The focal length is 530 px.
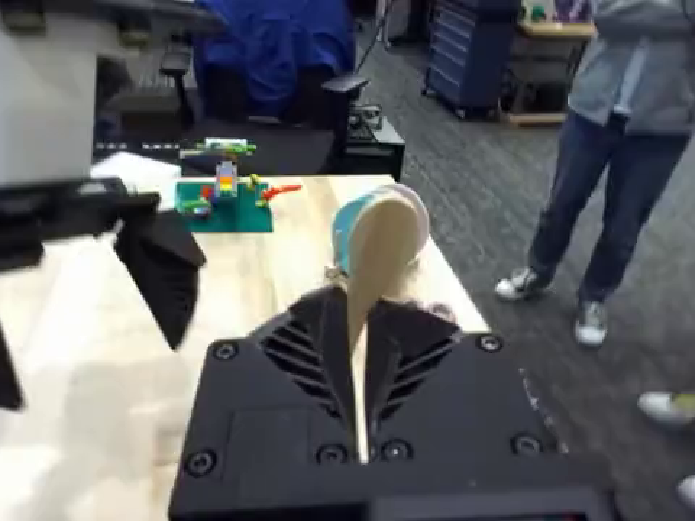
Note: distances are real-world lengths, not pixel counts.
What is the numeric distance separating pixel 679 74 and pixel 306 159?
1133mm

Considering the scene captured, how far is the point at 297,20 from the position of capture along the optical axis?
1898 mm

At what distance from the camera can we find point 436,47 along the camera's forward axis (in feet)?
12.647

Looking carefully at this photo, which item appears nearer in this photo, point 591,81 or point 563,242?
point 591,81

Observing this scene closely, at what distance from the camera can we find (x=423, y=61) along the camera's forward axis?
16.231 feet

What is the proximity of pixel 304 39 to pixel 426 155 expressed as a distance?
1427 mm

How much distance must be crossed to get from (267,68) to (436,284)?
142.7 centimetres

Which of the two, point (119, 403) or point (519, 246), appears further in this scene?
point (519, 246)

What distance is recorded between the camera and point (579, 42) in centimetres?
396.4

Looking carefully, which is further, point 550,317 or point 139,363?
point 550,317

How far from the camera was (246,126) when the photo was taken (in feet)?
6.475

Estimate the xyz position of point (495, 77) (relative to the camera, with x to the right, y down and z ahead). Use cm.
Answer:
(102.8, -127.2, 364.0)

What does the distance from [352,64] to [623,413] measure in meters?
1.534

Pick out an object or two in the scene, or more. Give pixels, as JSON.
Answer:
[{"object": "spoon", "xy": [374, 275]}]

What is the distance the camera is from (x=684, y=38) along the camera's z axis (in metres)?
1.399

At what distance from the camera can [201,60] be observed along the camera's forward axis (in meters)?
1.899

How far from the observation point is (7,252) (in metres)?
0.325

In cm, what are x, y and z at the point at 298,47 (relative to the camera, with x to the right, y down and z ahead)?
(-17.5, -77.4, 190.6)
